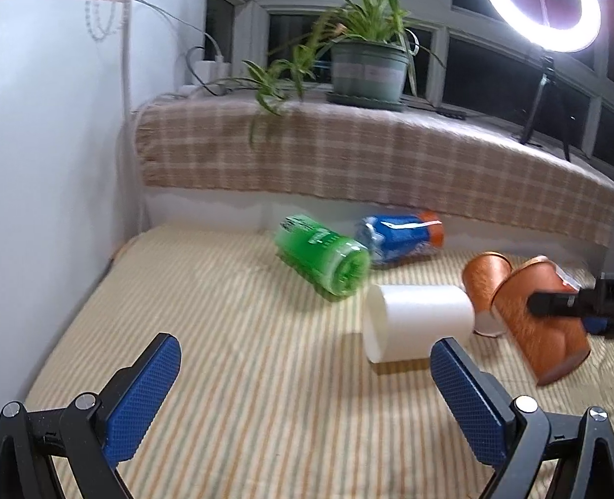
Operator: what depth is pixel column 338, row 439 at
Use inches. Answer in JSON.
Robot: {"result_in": 8.3}
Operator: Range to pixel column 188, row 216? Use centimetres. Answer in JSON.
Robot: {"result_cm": 49.8}
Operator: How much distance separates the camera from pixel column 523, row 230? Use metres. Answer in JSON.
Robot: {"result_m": 0.447}
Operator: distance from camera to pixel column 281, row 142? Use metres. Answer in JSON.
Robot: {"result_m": 0.418}
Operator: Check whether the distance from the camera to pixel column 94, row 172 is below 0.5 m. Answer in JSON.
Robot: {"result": true}
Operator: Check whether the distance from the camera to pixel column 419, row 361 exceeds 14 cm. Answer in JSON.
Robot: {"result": true}
